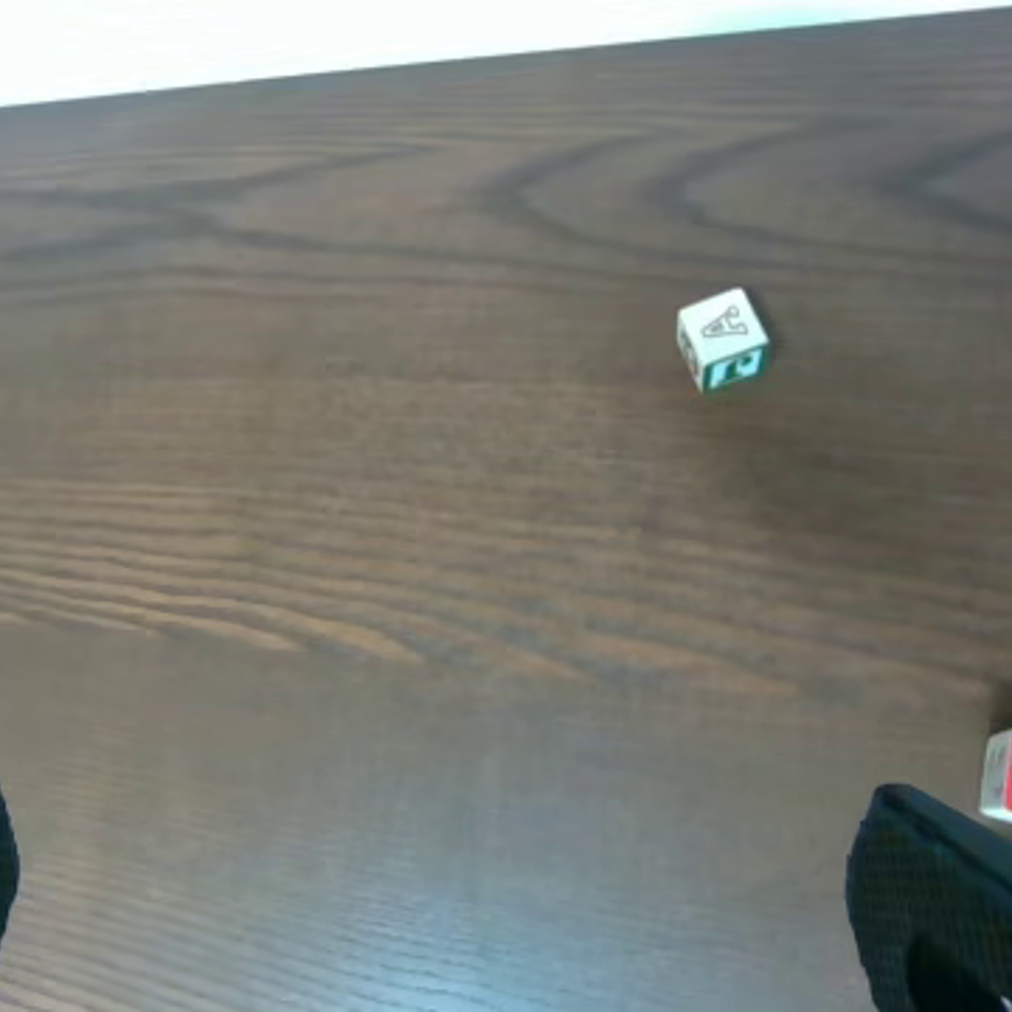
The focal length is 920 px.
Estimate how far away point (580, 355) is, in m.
0.446
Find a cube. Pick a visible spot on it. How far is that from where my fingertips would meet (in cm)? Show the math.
Where the fingertips would meet: at (413, 830), depth ~ 9.5 cm
Cube: at (726, 341), depth ~ 39.7 cm
Ahead = object depth - fingertip depth = 39.7 - 9.5 = 30.2 cm
Right of the fingertips ~ 13.3 cm
Down from the fingertips ~ -10.6 cm
Straight-line distance = sqrt(ahead**2 + right**2 + down**2) = sqrt(30.2**2 + 13.3**2 + (-10.6)**2) = 34.7 cm
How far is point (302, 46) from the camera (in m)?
0.546
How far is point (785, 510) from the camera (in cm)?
39.6
